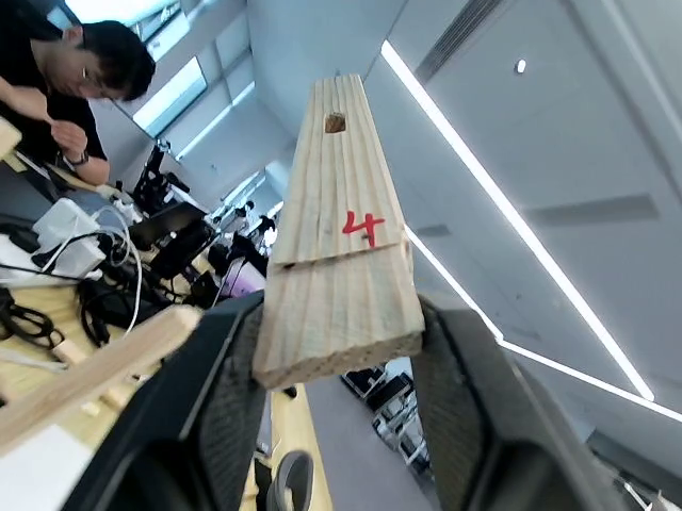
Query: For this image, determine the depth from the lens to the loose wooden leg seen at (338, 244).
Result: Roughly 10.5 cm.
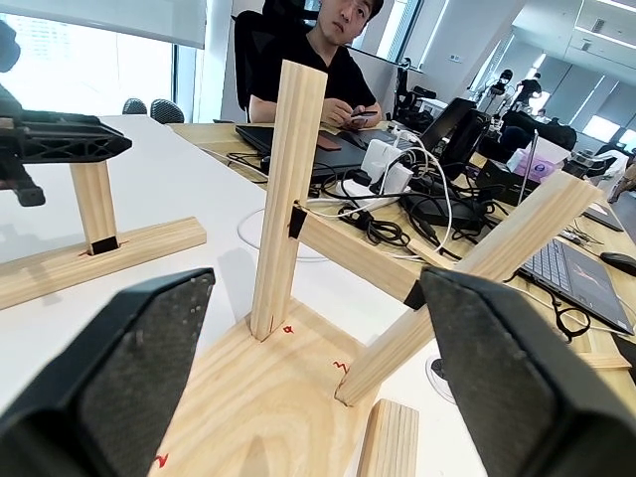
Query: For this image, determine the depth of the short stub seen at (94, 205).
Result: Roughly 26.7 cm.
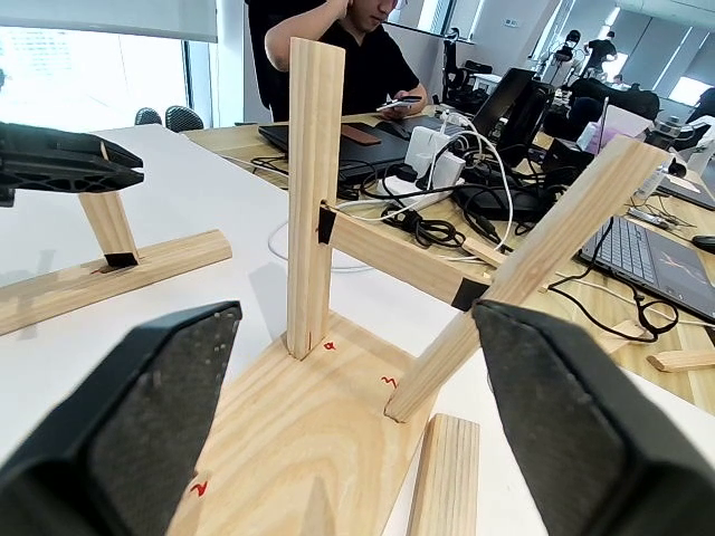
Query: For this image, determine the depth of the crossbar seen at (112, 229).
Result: Roughly 28.4 cm.
